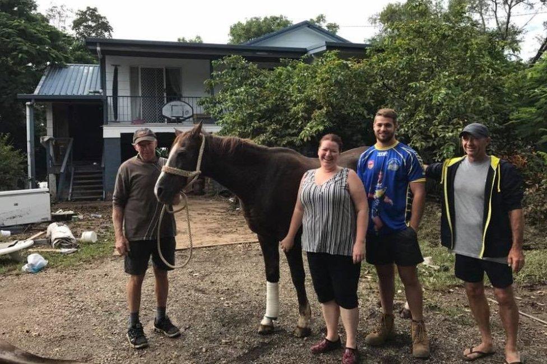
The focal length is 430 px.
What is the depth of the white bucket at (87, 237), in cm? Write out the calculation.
Opposite edges: (80, 238), (97, 238)
True span ≈ 32.2 cm
Span in pixels = 97 − 80 = 17 px
Distance = focal length × true span / span in pixels = 430 × 32.2 / 17 = 814.5 cm
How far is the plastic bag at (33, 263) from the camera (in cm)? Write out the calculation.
Opposite edges: (22, 266), (46, 266)
True span ≈ 34.9 cm
Span in pixels = 46 − 22 = 24 px
Distance = focal length × true span / span in pixels = 430 × 34.9 / 24 = 625.3 cm
